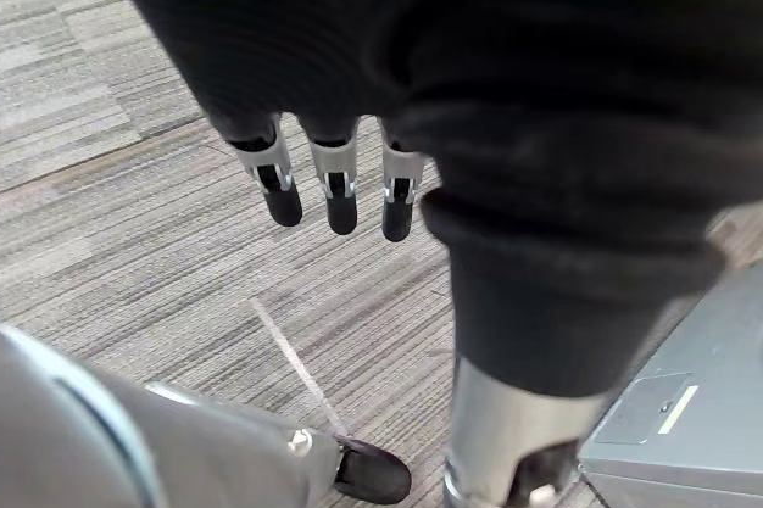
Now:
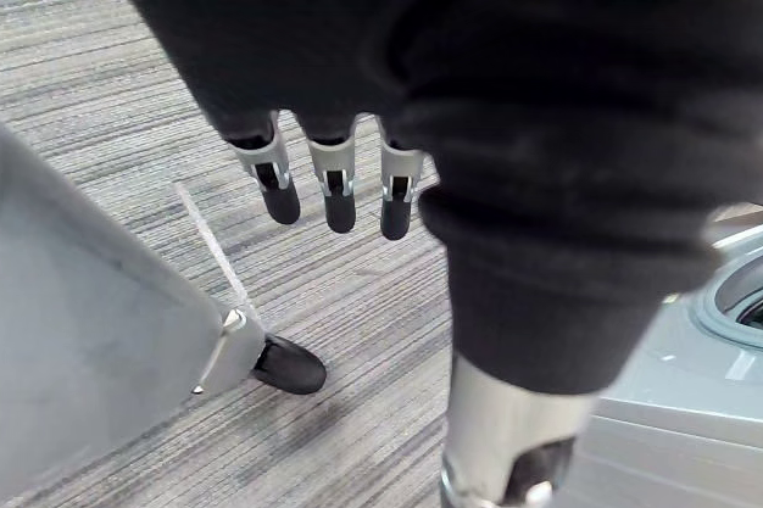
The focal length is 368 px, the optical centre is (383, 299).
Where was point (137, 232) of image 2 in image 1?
[219, 350]
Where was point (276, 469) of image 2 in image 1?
out of view
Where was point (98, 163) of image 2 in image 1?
[184, 294]
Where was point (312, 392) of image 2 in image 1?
[399, 500]
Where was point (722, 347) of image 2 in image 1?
out of view
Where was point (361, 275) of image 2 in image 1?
[433, 356]
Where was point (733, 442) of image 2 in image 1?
out of view
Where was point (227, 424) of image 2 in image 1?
out of view
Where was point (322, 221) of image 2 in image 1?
[386, 309]
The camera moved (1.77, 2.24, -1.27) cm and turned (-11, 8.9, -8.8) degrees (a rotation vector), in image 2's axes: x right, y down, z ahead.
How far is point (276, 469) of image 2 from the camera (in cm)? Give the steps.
Same point in image 1: out of view, so can't triangulate
Depth by eye ≈ 53.5 cm
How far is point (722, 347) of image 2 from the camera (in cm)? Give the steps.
Same point in image 1: out of view, so can't triangulate
Depth by eye ≈ 40.6 cm
